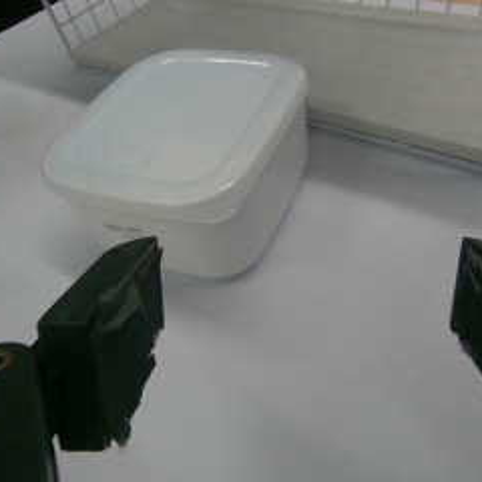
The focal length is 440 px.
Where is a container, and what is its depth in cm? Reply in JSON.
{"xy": [175, 163], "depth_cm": 19.7}
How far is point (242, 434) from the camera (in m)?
0.180
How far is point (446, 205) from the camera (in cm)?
23.8
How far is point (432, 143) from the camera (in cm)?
25.4
